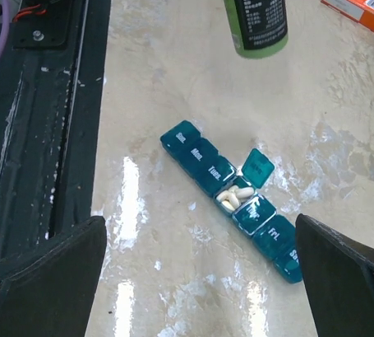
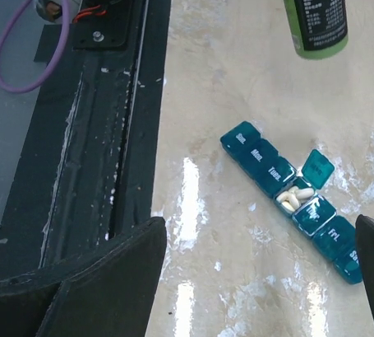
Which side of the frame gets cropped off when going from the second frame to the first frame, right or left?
left

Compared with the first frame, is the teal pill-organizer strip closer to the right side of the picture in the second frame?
yes

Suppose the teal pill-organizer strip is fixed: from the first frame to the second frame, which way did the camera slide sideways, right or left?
left

